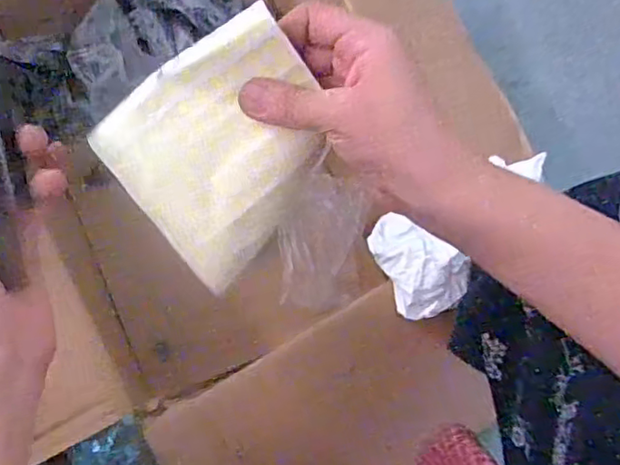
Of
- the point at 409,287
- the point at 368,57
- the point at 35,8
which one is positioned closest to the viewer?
the point at 368,57

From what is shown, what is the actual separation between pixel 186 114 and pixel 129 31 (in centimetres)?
52.4

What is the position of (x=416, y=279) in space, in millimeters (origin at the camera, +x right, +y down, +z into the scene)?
(97, 44, 599)

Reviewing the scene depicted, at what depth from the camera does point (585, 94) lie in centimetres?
111.8

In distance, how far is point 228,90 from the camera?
1.081 ft

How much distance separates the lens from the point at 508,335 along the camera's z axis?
477 mm

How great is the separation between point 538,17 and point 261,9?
977 millimetres

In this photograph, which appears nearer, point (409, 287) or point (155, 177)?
point (155, 177)

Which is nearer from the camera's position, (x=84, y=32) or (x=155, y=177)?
(x=155, y=177)

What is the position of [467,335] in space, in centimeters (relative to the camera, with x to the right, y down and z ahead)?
(12.9, 8.7, 53.8)

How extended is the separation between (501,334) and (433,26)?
26.47 inches

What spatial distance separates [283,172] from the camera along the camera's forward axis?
353mm

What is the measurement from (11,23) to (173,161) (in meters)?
0.520

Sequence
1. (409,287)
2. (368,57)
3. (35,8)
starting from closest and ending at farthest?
(368,57), (409,287), (35,8)

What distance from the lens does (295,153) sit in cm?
35.3

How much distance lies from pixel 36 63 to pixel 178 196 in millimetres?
518

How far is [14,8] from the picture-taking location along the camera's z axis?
694mm

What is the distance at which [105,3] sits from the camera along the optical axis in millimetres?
748

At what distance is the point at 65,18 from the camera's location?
72.9cm

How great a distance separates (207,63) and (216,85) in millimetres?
13

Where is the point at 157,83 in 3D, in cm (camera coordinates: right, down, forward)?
(-8.6, -8.4, 32.2)

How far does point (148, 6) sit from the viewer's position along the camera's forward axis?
30.74 inches
